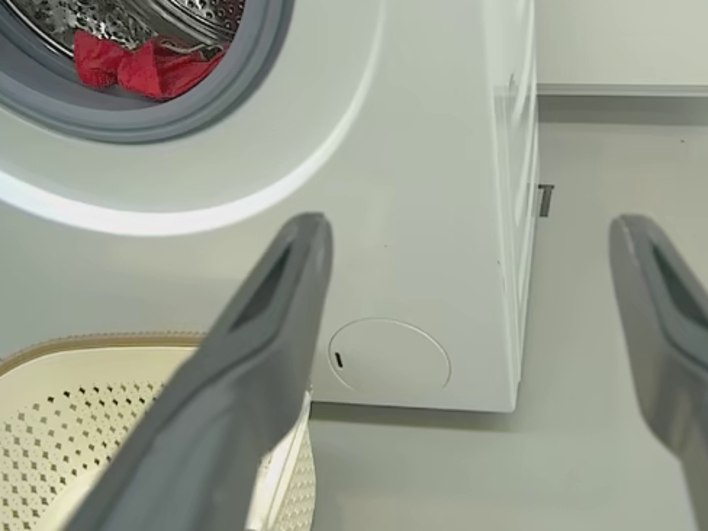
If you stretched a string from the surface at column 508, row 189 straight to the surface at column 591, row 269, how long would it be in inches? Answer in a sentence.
The real-world distance between the surface at column 508, row 189 and the surface at column 591, row 269 is approximately 12.9 inches.
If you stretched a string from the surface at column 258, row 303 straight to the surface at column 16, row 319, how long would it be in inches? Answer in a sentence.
The real-world distance between the surface at column 258, row 303 and the surface at column 16, row 319 is approximately 26.4 inches.
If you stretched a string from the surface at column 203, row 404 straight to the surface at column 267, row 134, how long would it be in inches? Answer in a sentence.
The real-world distance between the surface at column 203, row 404 and the surface at column 267, row 134 is approximately 18.0 inches.
